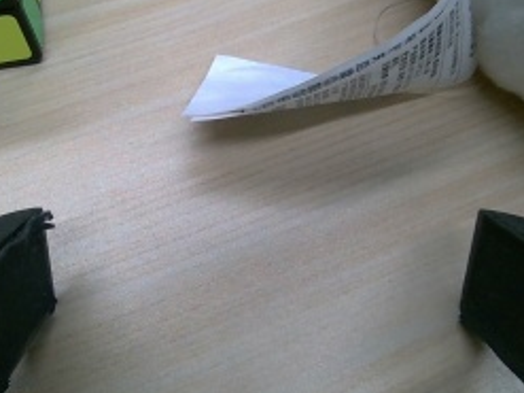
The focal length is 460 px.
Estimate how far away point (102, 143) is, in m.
0.12
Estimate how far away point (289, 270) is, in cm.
10.3
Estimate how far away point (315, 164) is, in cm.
11.6
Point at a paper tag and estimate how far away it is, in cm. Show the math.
Location: (423, 62)
Edge pixels: (219, 118), (470, 16)
Size in the image = √((470 - 219)² + (118 - 16)²) = 271 px
Actual size ≈ 6.3 cm
Distance = focal length · actual size / size in the image = 460 · 6.3 / 271 = 10.7 cm
